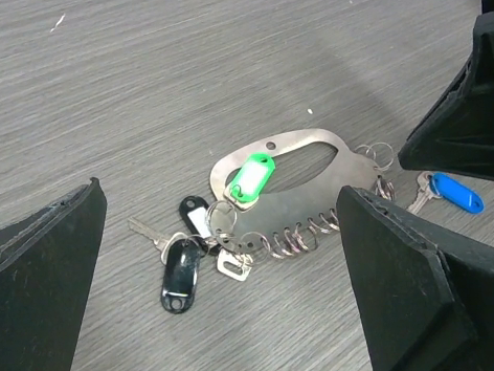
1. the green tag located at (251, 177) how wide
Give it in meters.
Close to 0.022 m.
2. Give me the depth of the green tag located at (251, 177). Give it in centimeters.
The camera is 31.4 cm from the green tag located at (251, 177).
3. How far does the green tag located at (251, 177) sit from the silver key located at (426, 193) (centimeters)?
That's roughly 15.2 cm.
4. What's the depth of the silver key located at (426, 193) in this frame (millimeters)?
That's 344 mm.
